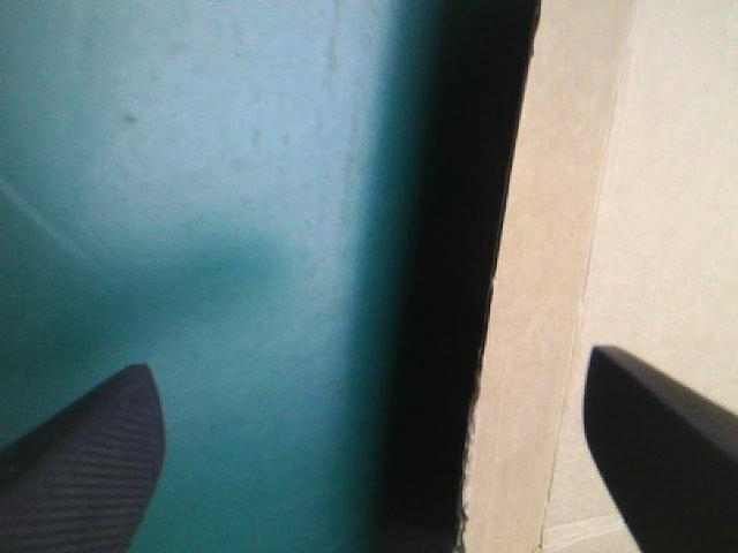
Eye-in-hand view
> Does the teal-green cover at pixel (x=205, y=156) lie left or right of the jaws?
Left
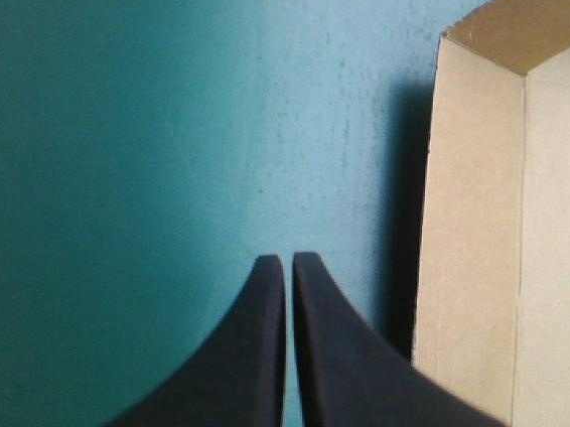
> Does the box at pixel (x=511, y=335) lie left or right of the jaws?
Right
